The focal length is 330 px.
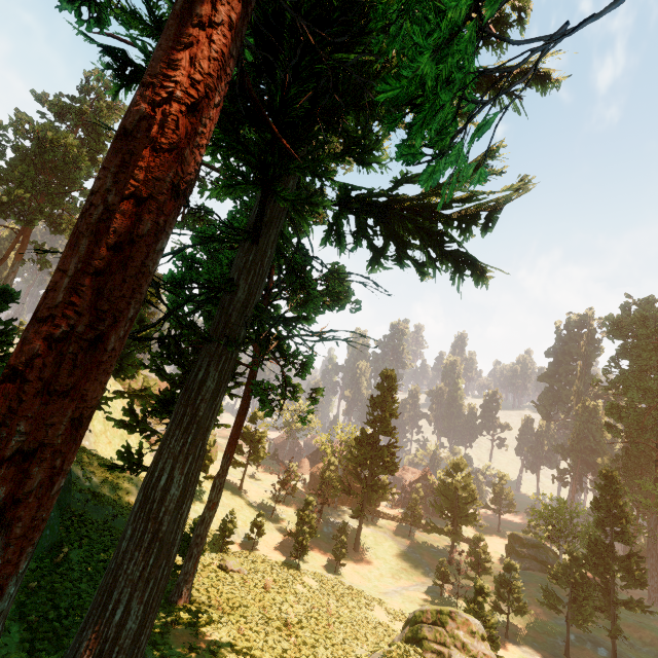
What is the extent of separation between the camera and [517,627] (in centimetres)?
3152

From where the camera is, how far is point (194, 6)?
200 centimetres

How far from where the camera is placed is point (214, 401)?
11.2 meters

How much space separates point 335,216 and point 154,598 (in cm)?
1512

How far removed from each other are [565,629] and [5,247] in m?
109

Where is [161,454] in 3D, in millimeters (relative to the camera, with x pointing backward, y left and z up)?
(-10391, 5276, -3978)

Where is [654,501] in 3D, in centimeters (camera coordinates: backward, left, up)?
(-4572, -4522, -2393)

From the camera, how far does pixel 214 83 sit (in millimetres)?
2049

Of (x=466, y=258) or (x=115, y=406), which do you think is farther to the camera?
(x=115, y=406)

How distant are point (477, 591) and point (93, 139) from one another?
74.0 m

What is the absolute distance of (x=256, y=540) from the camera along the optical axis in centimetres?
3631

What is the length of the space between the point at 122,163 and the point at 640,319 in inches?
2252

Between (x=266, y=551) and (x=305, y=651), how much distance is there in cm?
2056

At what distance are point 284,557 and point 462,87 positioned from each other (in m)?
41.6

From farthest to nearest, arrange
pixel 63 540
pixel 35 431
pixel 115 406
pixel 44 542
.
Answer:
pixel 115 406 → pixel 63 540 → pixel 44 542 → pixel 35 431

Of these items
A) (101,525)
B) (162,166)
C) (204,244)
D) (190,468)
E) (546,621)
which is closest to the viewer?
(162,166)

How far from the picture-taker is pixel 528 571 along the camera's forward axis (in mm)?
44375

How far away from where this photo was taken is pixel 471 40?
1386 mm

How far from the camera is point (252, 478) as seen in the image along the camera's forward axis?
6078 centimetres

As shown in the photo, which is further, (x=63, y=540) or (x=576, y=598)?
(x=576, y=598)

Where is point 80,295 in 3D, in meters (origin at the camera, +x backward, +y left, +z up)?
(-1.73, 1.31, 0.18)

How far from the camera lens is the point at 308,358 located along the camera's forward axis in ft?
57.3

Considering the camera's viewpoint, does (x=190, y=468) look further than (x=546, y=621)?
No
